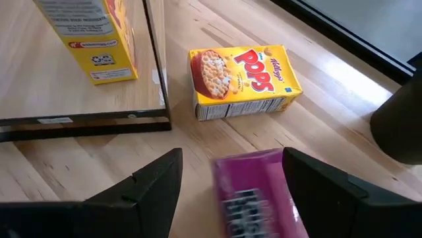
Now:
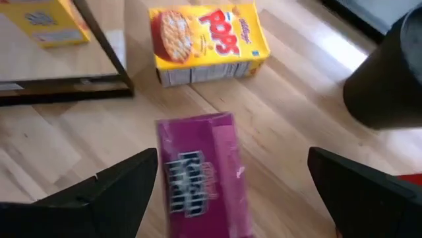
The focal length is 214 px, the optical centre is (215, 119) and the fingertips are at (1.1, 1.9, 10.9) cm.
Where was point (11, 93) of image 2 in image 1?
[57, 126]
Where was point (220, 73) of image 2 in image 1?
[255, 108]
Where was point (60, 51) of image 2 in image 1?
[109, 88]
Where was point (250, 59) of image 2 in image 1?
[284, 95]
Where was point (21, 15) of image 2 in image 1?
[88, 57]
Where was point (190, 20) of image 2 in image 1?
[226, 60]
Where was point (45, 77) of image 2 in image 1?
[96, 111]
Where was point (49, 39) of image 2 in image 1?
[102, 78]
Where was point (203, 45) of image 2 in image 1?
[240, 82]
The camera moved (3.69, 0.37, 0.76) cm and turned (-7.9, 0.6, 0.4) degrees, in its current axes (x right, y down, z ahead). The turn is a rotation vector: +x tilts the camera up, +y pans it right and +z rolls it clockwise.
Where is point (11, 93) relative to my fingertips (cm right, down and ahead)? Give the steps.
Match in image 1: (57, 126)
Lens distortion: small
With the camera's turn undone = (57, 126) rotated by (7.9, -0.6, -0.4) degrees = (53, 97)
Disparity in x = 53 - 11 = 42 px
Pixels from centre = 53 - 215 = -162 px
Depth = (focal length * move right - pixels from centre * move ahead) / disparity = (214 * 3.69 - (-162) * 0.76) / 42 = (789.66 - (-123.12)) / 42 = 912.78 / 42 = 21.7 cm
Right of the camera ~ -21.0 cm
Down from the camera ~ -2.7 cm
From the fingertips = (right, down, depth) - fingertips = (-21.0, -2.7, 21.7) - (1.1, 1.9, 10.9) = (-22.1, -4.6, 10.8) cm
Between the fingers? no
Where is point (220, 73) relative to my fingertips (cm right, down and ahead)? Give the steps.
Match in image 1: (255, 108)
Lens distortion: small
With the camera's turn undone = (255, 108) rotated by (7.9, -0.6, -0.4) degrees = (253, 78)
Disparity in x = 253 - 220 = 33 px
Pixels from centre = 253 - 215 = 38 px
Depth = (focal length * move right - pixels from centre * move ahead) / disparity = (214 * 3.69 - 38 * 0.76) / 33 = (789.66 - 28.88) / 33 = 760.78 / 33 = 23.1 cm
Right of the camera = (x - centre x) * depth / focal length = (220 - 215) * 23.1 / 214 = 0.5 cm
Down from the camera = (y - centre y) * depth / focal length = (73 - 119) * 23.1 / 214 = -5.0 cm
From the fingertips = (right, down, depth) - fingertips = (0.5, -5.0, 23.1) - (1.1, 1.9, 10.9) = (-0.6, -6.9, 12.2) cm
Between the fingers? no
